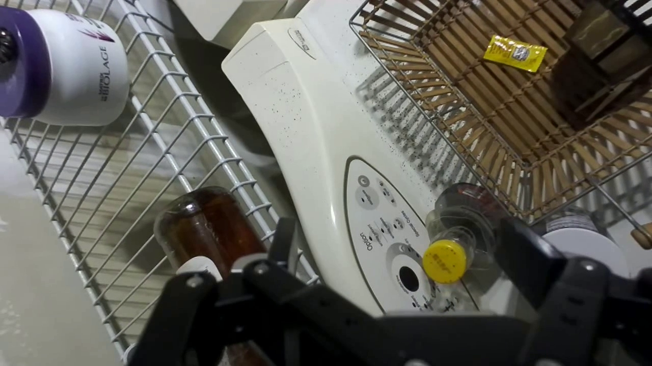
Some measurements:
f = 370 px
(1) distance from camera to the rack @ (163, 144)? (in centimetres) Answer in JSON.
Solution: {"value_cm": 35.1}
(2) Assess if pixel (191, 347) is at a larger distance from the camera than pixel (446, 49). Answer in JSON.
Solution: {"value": false}
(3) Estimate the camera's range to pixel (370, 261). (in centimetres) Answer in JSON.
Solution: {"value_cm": 46.4}
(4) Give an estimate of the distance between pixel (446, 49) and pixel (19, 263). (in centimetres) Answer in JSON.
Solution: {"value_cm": 60.4}
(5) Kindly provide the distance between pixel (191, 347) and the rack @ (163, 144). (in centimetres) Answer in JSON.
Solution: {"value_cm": 30.3}
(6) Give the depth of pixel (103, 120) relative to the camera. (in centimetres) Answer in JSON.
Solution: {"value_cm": 36.3}
